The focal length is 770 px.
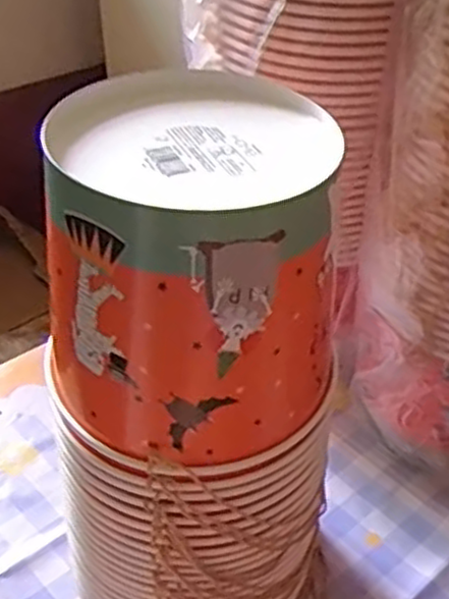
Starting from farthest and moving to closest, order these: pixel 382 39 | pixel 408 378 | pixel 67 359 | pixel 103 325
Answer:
pixel 408 378, pixel 382 39, pixel 67 359, pixel 103 325

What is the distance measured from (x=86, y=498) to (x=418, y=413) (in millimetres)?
261

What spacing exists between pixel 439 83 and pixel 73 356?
0.808ft

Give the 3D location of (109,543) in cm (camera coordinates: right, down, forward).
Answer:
(-6.4, 13.6, 41.9)

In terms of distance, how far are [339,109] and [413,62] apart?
0.08 m

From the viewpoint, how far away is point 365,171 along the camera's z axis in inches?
21.41

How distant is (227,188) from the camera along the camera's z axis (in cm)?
33.7

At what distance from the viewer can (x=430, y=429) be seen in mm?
559

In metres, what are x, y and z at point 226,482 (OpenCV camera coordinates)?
(0.001, 0.091, 0.377)

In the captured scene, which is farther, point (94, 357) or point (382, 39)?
point (382, 39)

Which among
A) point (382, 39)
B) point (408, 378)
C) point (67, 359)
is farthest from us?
point (408, 378)

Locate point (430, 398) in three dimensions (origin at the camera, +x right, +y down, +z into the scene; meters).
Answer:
(0.149, 0.072, 0.545)

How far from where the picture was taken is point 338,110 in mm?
517

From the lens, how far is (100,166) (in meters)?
0.34

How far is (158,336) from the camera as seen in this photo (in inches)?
13.03

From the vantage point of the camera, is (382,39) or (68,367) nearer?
(68,367)

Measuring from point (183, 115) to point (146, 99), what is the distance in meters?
0.02

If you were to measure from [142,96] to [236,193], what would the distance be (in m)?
0.09

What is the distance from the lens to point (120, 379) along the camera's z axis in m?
0.35

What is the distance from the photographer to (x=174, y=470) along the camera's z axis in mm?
365

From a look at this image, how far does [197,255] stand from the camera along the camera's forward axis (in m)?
0.31

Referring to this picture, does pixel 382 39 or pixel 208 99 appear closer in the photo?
pixel 208 99
